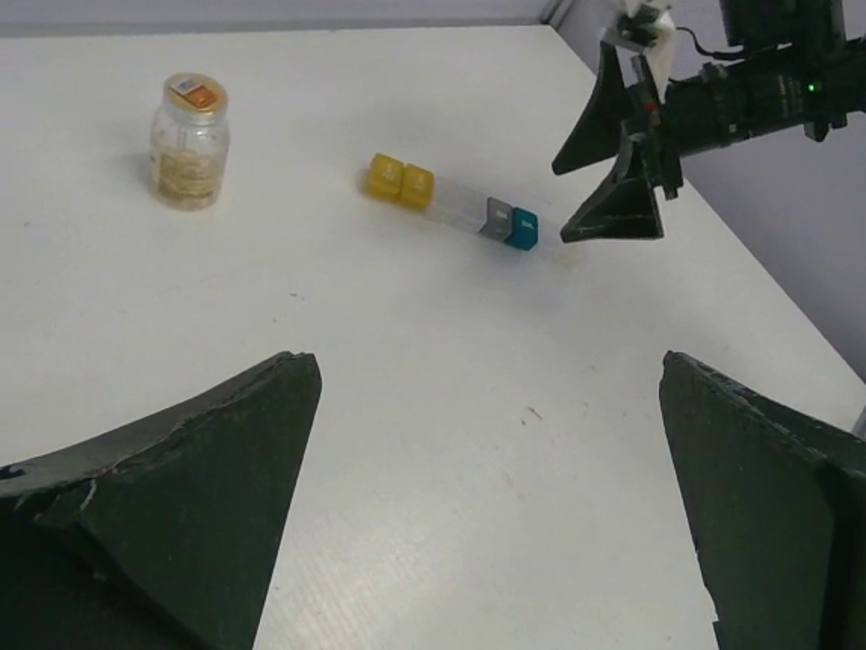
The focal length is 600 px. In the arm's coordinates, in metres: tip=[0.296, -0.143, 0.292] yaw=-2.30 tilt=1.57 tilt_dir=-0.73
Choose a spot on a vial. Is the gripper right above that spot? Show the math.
Vial: at (189, 127)
Going straight down, the gripper lands at: (279, 593)
Gap right in the picture ~ -0.133 m
Gap up in the picture ~ 0.249 m
Picture right, in the arm's axes = (cos(yaw), sin(yaw)) = (cos(-2.30), sin(-2.30)) = (-0.666, -0.746)
Picture up, in the arm's axes = (-sin(yaw), cos(yaw)) = (0.746, -0.666)
Move = gap right * picture right + gap up * picture up = -0.133 * (-0.666, -0.746) + 0.249 * (0.746, -0.666) = (0.274, -0.067) m
Target = tip + move = (0.296, -0.143) + (0.274, -0.067) = (0.570, -0.210) m
Distance to move = sqrt(0.274**2 + (-0.067)**2) = 0.282 m
Lined up (within 0.02 m)? 0.282 >= 0.02, so no
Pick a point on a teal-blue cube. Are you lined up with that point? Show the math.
Teal-blue cube: at (522, 238)
Going straight down, the gripper lands at: (279, 593)
Gap right in the picture ~ 0.156 m
Gap up in the picture ~ 0.330 m
Picture right, in the arm's axes = (cos(yaw), sin(yaw)) = (cos(-2.30), sin(-2.30)) = (-0.666, -0.746)
Picture up, in the arm's axes = (-sin(yaw), cos(yaw)) = (0.746, -0.666)
Move = gap right * picture right + gap up * picture up = 0.156 * (-0.666, -0.746) + 0.330 * (0.746, -0.666) = (0.142, -0.336) m
Target = tip + move = (0.296, -0.143) + (0.142, -0.336) = (0.438, -0.479) m
Distance to move = sqrt(0.142**2 + (-0.336)**2) = 0.365 m
Lined up (within 0.02 m)? 0.365 >= 0.02, so no
